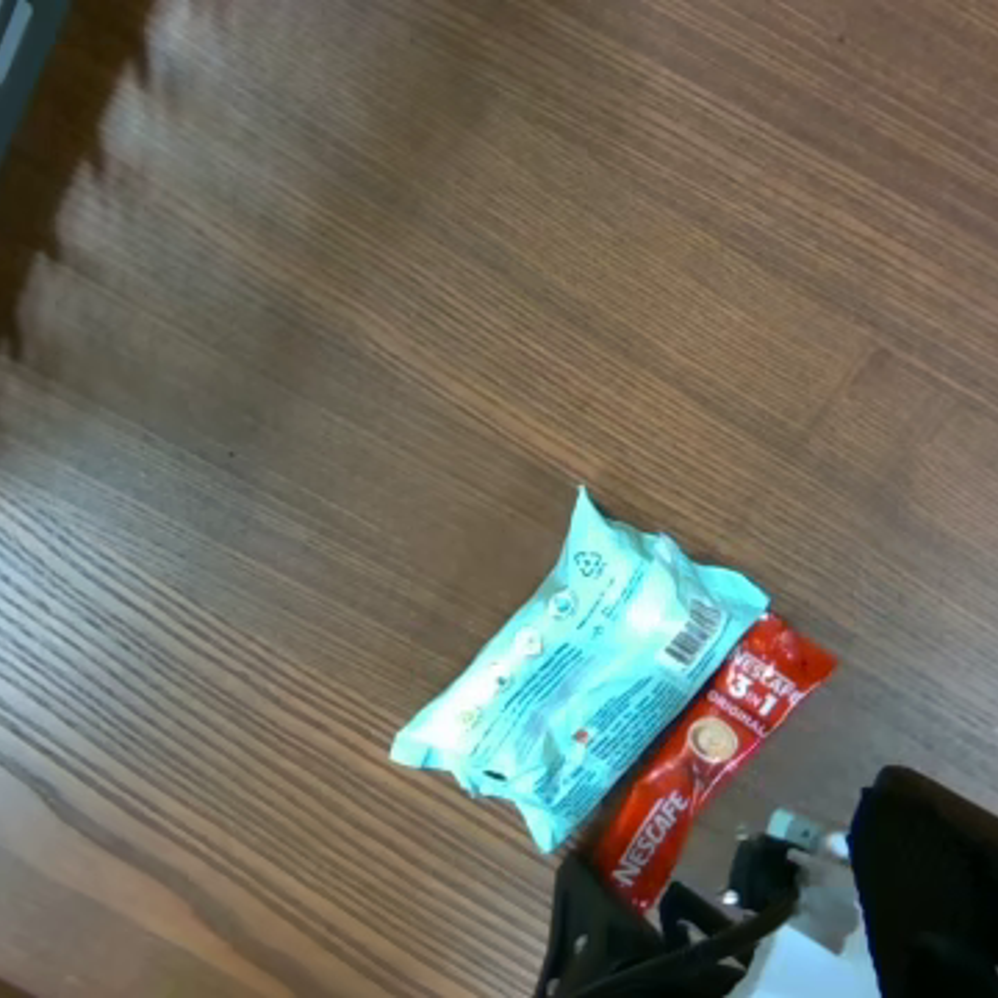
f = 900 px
Robot, is the teal packet at (572, 688) under 20 inches from your finger tips? -> Yes.
